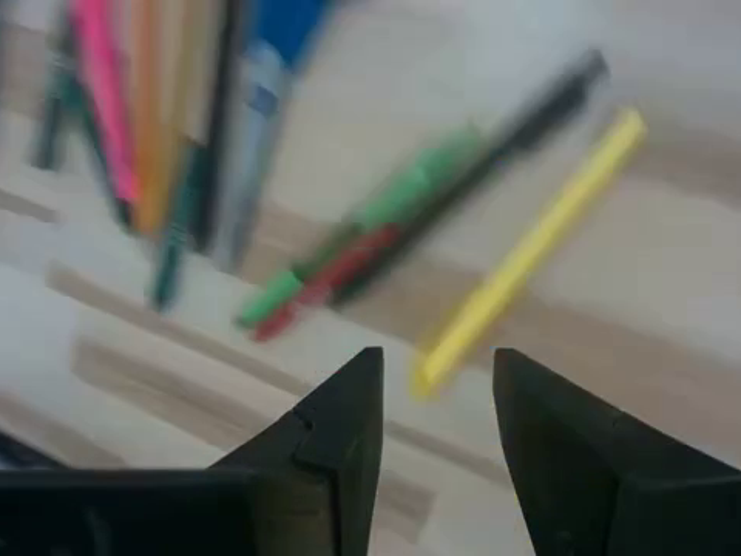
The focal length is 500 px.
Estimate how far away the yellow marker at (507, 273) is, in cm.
19.9
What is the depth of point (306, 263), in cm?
23.0
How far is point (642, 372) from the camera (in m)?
0.192
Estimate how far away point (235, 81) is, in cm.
23.0
